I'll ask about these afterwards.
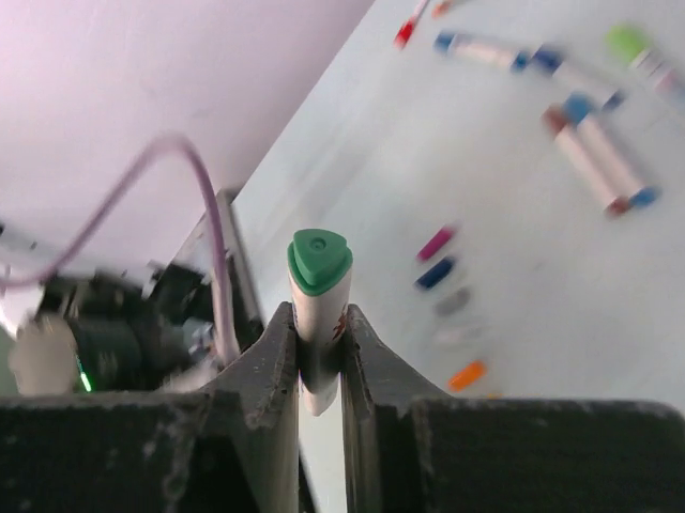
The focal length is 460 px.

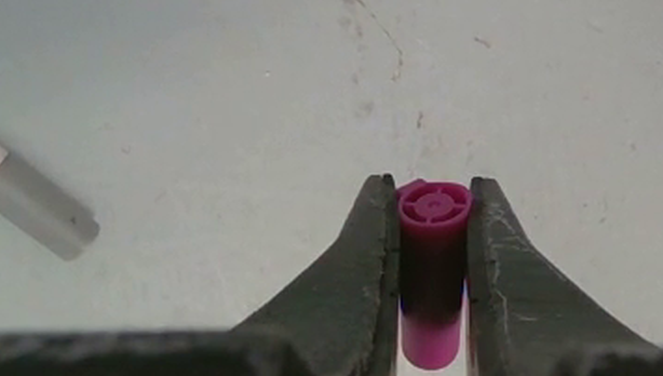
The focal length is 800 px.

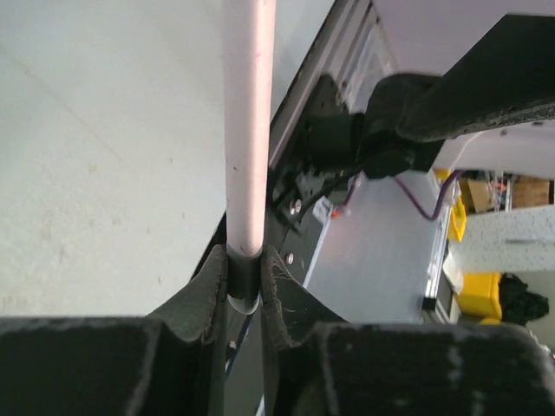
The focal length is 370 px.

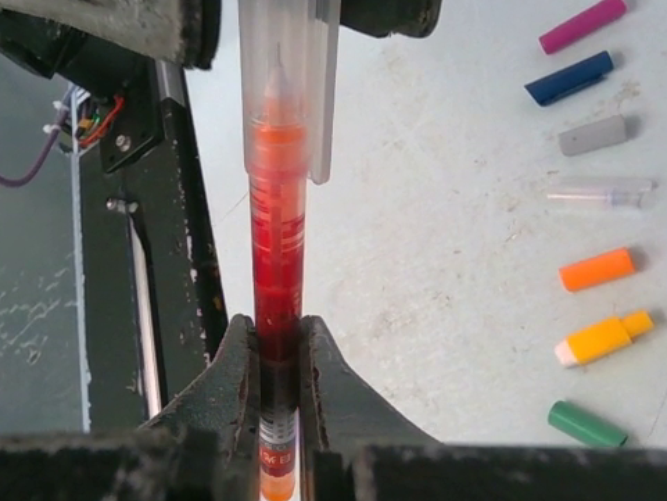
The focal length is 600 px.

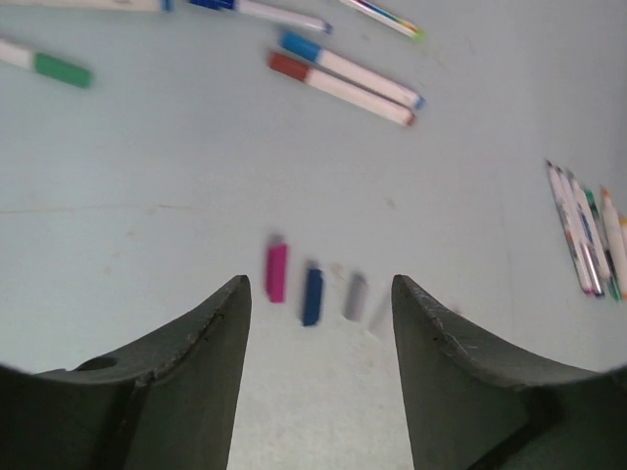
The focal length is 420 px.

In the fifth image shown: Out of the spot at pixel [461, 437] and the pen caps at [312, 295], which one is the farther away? pen caps at [312, 295]
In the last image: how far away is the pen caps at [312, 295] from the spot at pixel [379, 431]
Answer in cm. 12.4
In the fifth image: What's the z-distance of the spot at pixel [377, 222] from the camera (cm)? 33.3
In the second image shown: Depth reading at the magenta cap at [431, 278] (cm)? 12.5
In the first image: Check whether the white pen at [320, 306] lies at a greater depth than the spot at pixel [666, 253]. No.
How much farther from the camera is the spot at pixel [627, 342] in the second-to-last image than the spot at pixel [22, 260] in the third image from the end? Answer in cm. 6.5
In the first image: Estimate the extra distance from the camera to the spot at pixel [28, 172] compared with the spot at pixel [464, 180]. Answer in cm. 32.3
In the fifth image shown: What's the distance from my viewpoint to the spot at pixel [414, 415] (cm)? 11.2
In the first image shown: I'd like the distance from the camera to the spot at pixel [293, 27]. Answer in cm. 78.5
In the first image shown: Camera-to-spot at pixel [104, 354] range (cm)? 29.6
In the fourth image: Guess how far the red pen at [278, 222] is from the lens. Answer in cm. 10.2
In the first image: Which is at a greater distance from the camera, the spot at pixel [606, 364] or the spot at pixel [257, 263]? spot at pixel [257, 263]
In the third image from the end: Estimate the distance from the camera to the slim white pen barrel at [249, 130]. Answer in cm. 9.9
